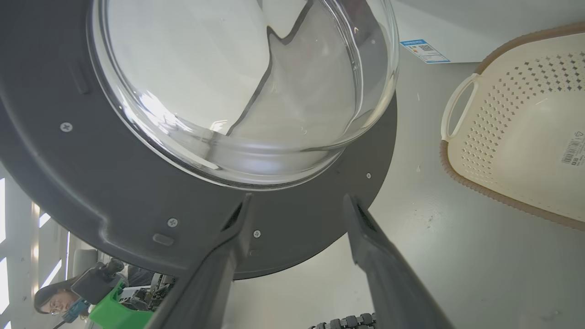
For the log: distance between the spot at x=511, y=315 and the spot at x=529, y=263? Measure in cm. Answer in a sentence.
The vector from the spot at x=511, y=315 to the spot at x=529, y=263 has a length of 9.2 centimeters.
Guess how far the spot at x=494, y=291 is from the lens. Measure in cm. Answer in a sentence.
The spot at x=494, y=291 lies at roughly 38.5 centimeters from the camera.
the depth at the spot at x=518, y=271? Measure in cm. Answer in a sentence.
The camera is separated from the spot at x=518, y=271 by 36.2 centimeters.
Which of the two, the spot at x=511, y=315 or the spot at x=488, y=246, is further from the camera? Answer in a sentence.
Of the spot at x=511, y=315 and the spot at x=488, y=246, the one sitting further away is the spot at x=488, y=246.
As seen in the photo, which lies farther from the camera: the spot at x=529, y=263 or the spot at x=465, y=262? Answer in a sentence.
Of the spot at x=529, y=263 and the spot at x=465, y=262, the one sitting further away is the spot at x=465, y=262.
